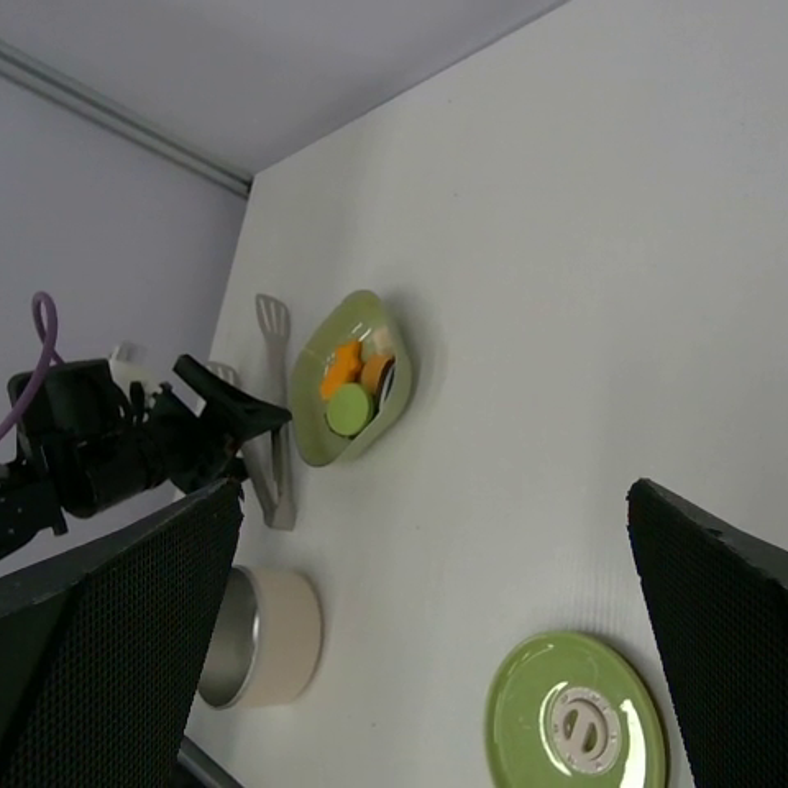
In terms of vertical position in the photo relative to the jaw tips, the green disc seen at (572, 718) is further down.
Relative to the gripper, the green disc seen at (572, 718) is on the right.
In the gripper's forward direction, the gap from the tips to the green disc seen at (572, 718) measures 1.3 cm.
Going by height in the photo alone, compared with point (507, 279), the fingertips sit lower.
